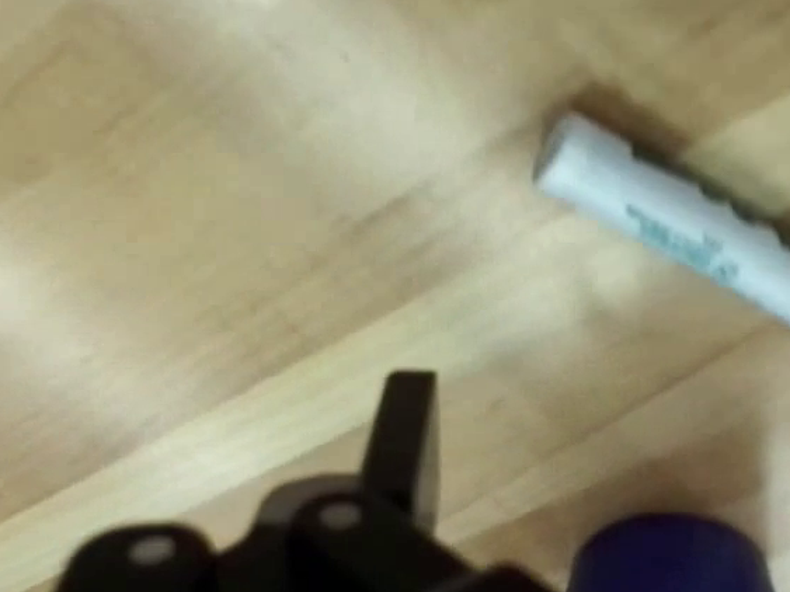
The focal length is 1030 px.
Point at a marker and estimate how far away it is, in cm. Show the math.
Pixel: (754, 264)
Edge pixels: (741, 295), (776, 231)
Span in pixels = sqrt((776 - 741)**2 + (295 - 231)**2) = 73 px
Real span ~ 1.7 cm
Distance from the camera = focal length * real span / span in pixels = 1030 * 1.7 / 73 = 24.0 cm
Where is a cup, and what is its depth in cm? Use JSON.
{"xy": [674, 587], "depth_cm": 27.9}
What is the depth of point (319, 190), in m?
0.25
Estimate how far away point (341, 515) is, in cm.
11.3
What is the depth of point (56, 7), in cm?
23.2
